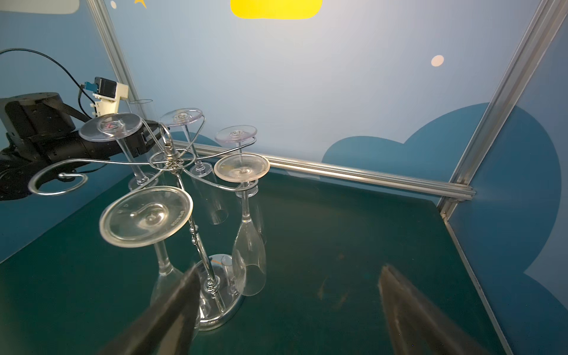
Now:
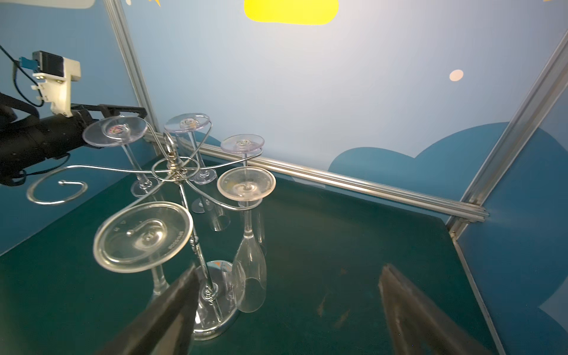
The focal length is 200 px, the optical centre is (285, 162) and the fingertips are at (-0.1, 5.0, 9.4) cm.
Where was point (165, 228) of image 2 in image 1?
[167, 209]
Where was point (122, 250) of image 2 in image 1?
[126, 229]
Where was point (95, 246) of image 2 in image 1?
[101, 227]
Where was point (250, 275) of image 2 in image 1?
[250, 261]
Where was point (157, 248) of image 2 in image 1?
[160, 227]
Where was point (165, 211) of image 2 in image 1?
[166, 195]
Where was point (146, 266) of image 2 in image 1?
[151, 240]
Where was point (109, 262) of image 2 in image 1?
[115, 239]
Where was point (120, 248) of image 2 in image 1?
[125, 228]
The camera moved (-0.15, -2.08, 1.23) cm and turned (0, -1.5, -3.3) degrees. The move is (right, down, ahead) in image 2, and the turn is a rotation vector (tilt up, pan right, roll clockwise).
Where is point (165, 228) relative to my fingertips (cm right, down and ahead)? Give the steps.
Match in image 1: (167, 209)
Lens distortion: small
Without the rotation = (167, 209) rotated by (0, 1.5, 3.3) degrees = (171, 202)
Disparity in y = 202 − 228 = -26 px
Pixels from centre = 202 − 162 = 40 px
Depth = (focal length × move down − pixels from centre × move ahead) ÷ disparity = (200 × (-2.08) − 40 × 1.23) ÷ (-26) = (-416 − 49.2) ÷ (-26) = -465.2 ÷ (-26) = 17.9 cm
Right of the camera ≈ -10.8 cm
Down from the camera ≈ 5.6 cm
From the fingertips = (right, down, depth) − fingertips = (-10.8, 5.6, 17.9) − (-0.1, 5.0, 9.4) = (-10.7, 0.6, 8.5) cm
Would closing now pinch that exact spot? no
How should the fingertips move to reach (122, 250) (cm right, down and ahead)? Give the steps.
Match in image 1: (126, 229)
Lens distortion: small
Without the rotation = (126, 229) rotated by (0, 1.5, 3.3) degrees = (131, 219)
Disparity in y = 219 − 250 = -31 px
Pixels from centre = 219 − 162 = 57 px
Depth = (focal length × move down − pixels from centre × move ahead) ÷ disparity = (200 × (-2.08) − 57 × 1.23) ÷ (-31) = (-416 − 70.11) ÷ (-31) = -486.11 ÷ (-31) = 15.7 cm
Right of the camera ≈ -12.9 cm
Down from the camera ≈ 6.5 cm
From the fingertips = (right, down, depth) − fingertips = (-12.9, 6.5, 15.7) − (-0.1, 5.0, 9.4) = (-12.8, 1.5, 6.3) cm
Would closing now pinch that exact spot? no
